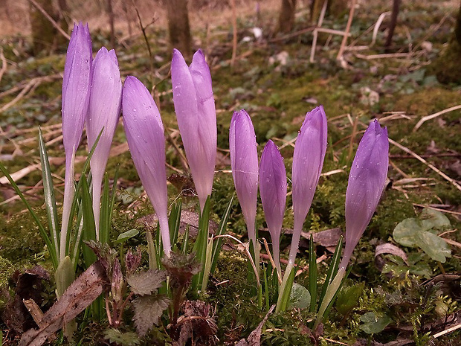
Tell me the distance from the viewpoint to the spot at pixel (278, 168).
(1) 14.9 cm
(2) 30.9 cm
(2)
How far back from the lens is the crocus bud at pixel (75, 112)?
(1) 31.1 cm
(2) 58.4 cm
(1)
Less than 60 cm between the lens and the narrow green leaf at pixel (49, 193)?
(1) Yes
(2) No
(1)
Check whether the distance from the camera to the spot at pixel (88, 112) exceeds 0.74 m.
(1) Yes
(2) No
(2)
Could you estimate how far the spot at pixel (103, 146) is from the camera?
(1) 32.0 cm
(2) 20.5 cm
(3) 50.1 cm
(1)
